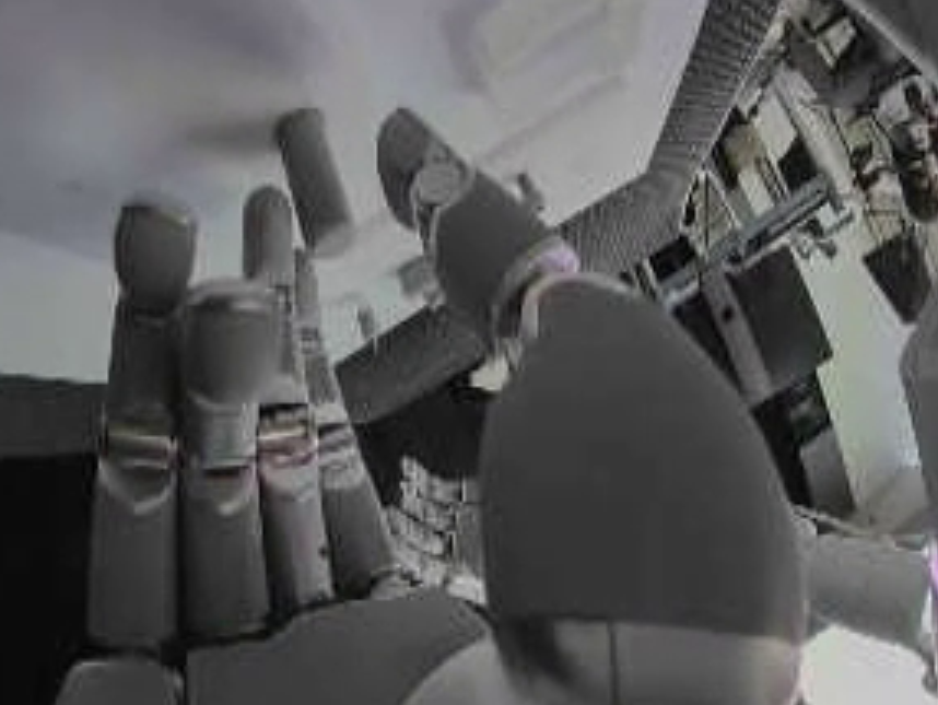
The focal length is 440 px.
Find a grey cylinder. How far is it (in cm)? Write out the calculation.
Location: (306, 155)
Opposite edges: (297, 114), (334, 253)
Span in the image = √((334 - 297)² + (253 - 114)²) = 144 px
Physical span ≈ 4.0 cm
Depth = focal length · physical span / span in the image = 440 · 4.0 / 144 = 12.2 cm
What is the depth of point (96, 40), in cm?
8.7
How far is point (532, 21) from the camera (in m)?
0.143
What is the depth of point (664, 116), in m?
0.268
